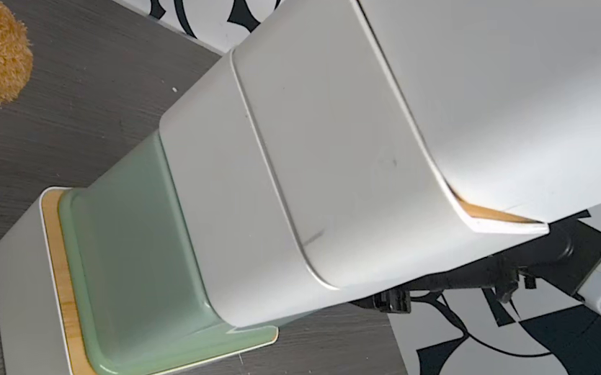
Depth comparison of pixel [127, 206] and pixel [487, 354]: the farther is pixel [487, 354].
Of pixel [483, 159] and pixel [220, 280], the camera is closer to pixel [483, 159].
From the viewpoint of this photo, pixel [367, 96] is 0.196 metres away.
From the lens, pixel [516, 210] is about 0.200 metres away.
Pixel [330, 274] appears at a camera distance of 0.206 metres.
